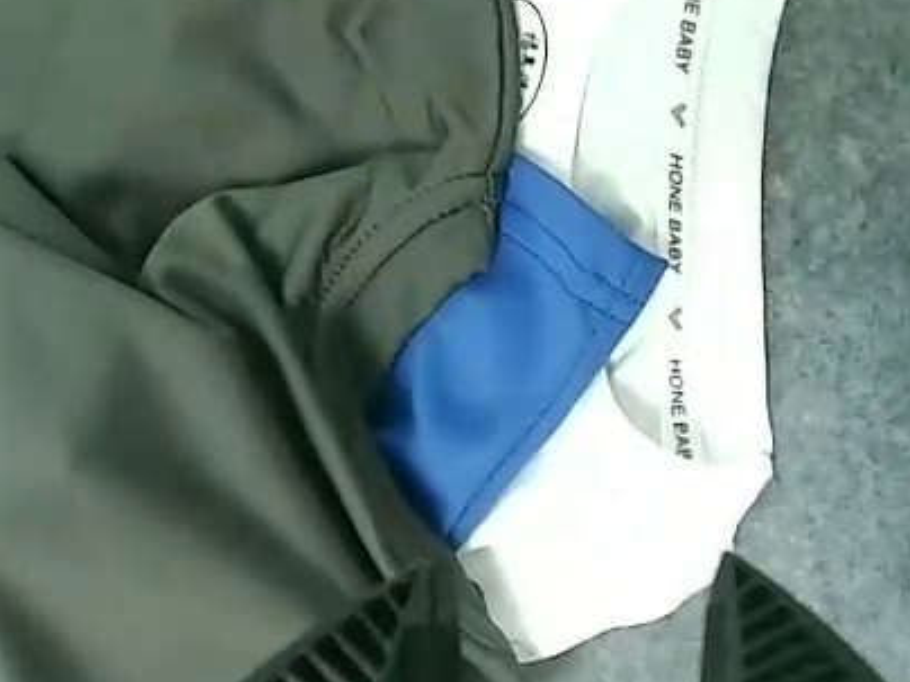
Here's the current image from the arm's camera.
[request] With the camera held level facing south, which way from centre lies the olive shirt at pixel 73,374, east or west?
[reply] east
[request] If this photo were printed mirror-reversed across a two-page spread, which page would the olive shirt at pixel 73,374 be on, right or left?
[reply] right
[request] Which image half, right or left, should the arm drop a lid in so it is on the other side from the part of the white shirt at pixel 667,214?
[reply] left
